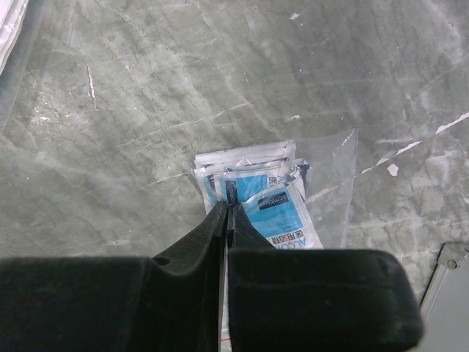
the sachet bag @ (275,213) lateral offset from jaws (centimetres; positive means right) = +2.2
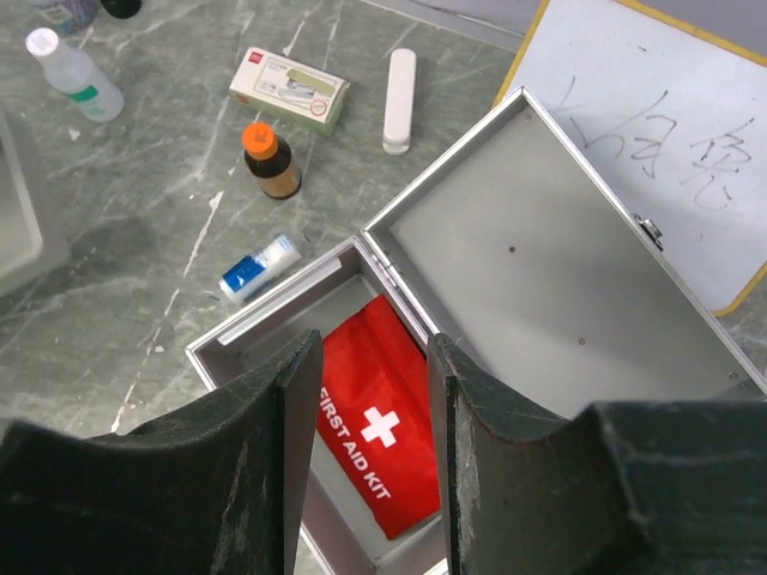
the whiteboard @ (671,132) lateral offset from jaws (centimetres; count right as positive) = +25.2
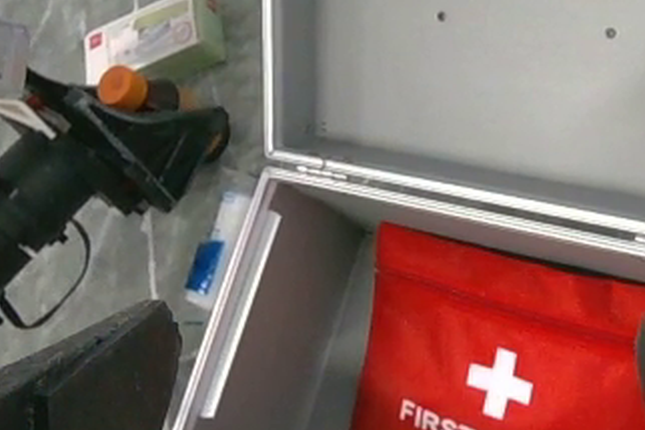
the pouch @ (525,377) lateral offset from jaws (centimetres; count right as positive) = +4.9
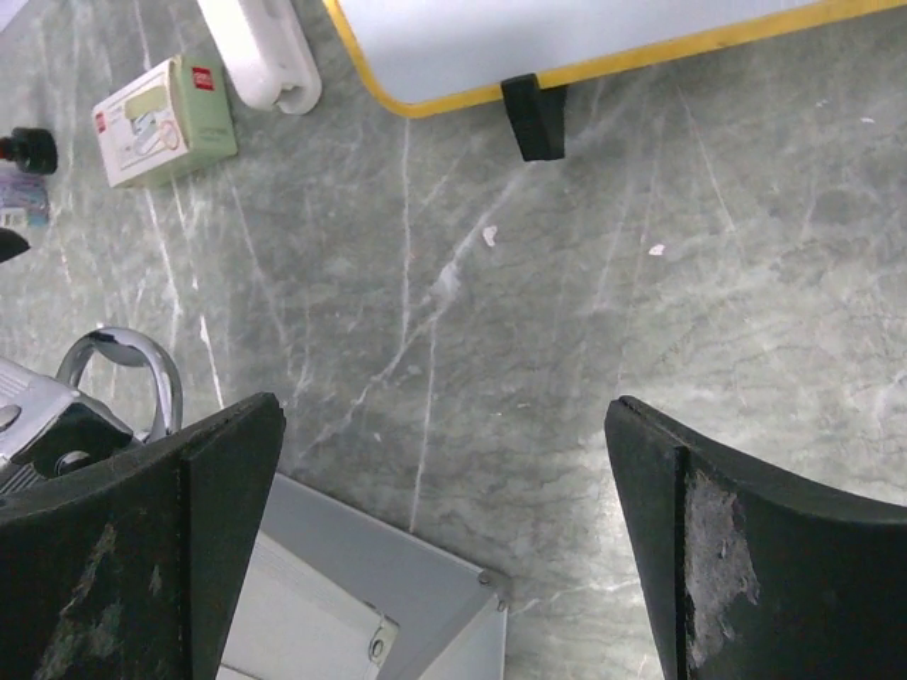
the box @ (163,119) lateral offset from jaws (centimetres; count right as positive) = -17.5
